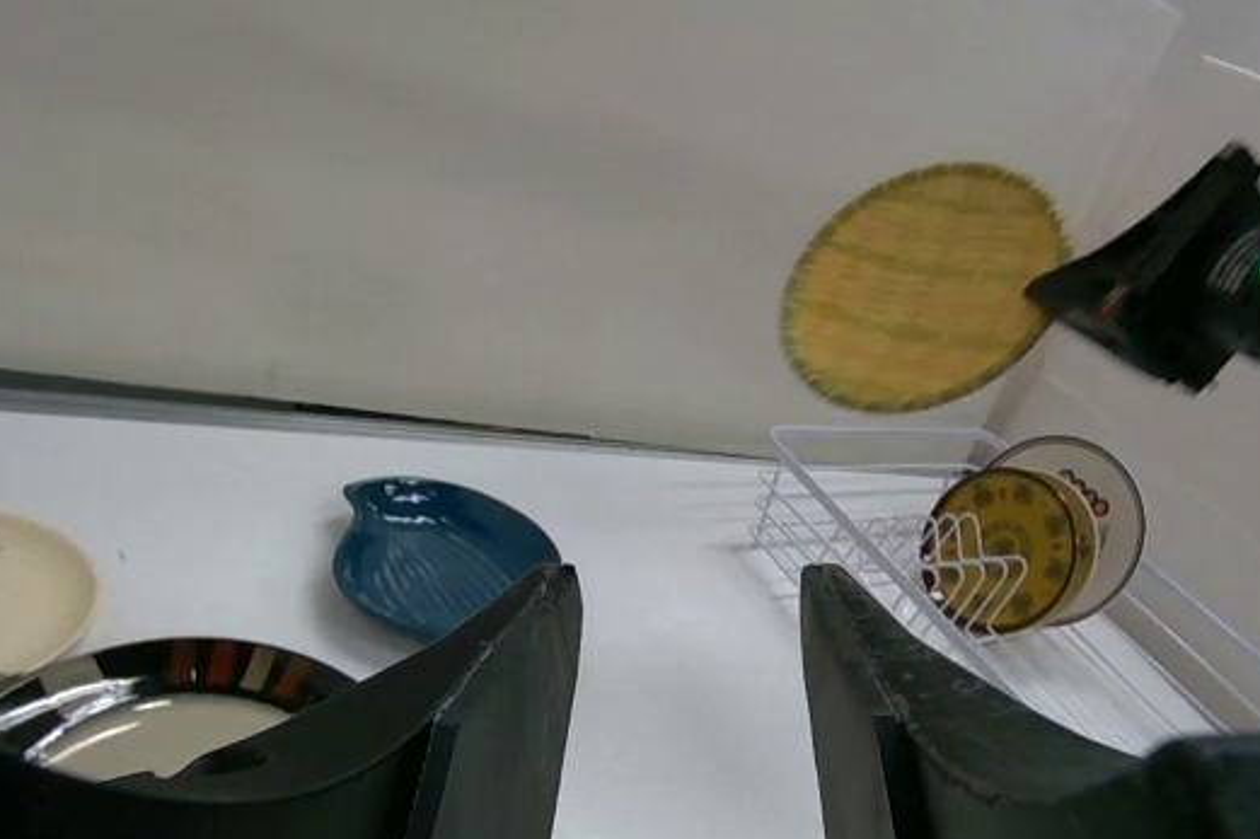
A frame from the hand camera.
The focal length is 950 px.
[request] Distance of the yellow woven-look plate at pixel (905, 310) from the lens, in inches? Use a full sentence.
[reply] Seen from the camera, the yellow woven-look plate at pixel (905, 310) lies at a depth of 21.6 in.
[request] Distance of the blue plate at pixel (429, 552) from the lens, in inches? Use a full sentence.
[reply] Seen from the camera, the blue plate at pixel (429, 552) lies at a depth of 26.0 in.
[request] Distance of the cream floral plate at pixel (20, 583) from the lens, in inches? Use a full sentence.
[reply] Seen from the camera, the cream floral plate at pixel (20, 583) lies at a depth of 20.9 in.
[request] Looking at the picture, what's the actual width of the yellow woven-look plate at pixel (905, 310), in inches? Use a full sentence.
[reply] The real-world width of the yellow woven-look plate at pixel (905, 310) is close to 6.7 in.
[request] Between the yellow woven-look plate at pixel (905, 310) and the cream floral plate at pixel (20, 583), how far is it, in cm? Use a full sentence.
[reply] The Euclidean distance from the cream floral plate at pixel (20, 583) to the yellow woven-look plate at pixel (905, 310) measures 52.8 cm.
